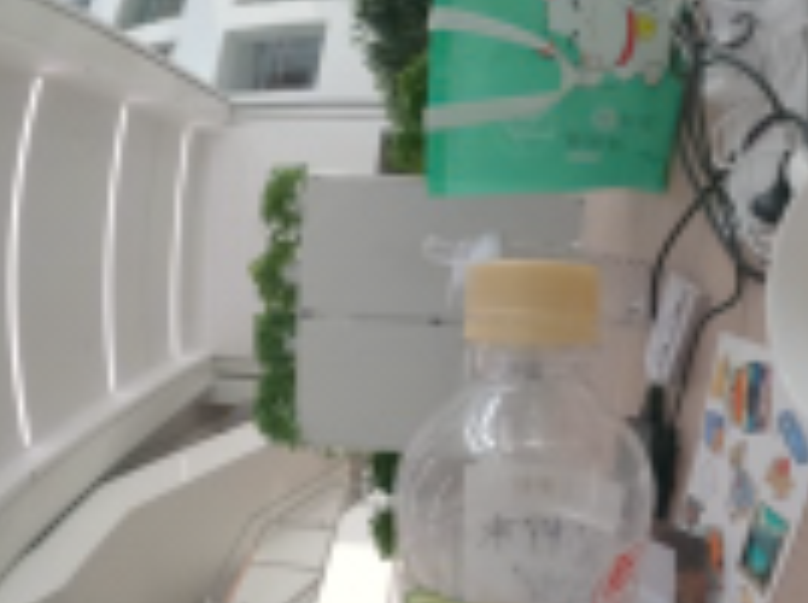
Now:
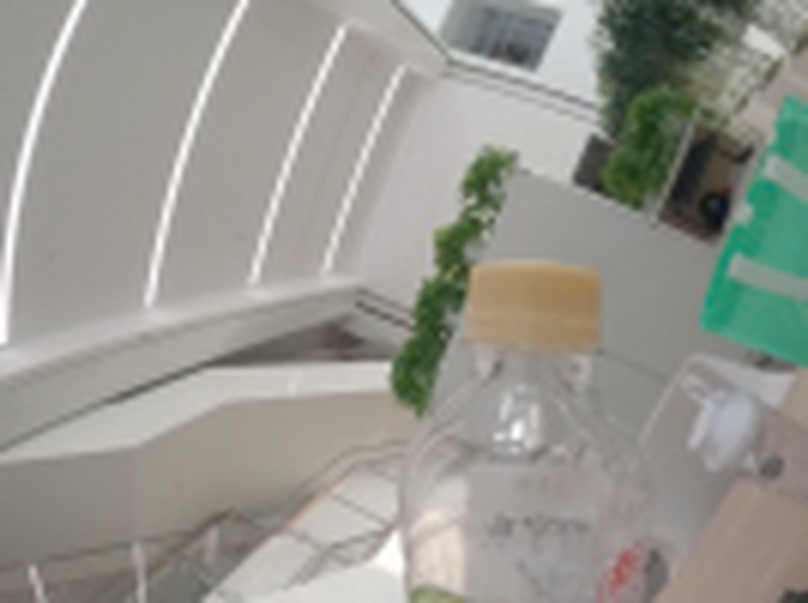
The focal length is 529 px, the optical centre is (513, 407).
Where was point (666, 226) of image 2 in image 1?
hidden
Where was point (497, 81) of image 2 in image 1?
[280, 110]
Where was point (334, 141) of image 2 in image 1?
[145, 222]
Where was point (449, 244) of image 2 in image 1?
[265, 273]
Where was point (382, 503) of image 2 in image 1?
[308, 552]
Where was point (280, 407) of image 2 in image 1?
[177, 496]
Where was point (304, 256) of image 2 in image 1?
[151, 344]
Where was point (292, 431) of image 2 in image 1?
[197, 515]
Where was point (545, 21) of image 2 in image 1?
[312, 36]
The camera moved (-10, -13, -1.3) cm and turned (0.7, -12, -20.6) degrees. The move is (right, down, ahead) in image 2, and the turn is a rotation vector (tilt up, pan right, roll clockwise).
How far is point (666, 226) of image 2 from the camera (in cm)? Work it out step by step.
Match in image 1: hidden, so can't triangulate
Estimated depth ≈ 264.6 cm
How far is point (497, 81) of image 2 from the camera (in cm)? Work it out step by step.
Match in image 1: (280, 110)
Lens distortion: too large to triangulate
Estimated depth ≈ 674.7 cm
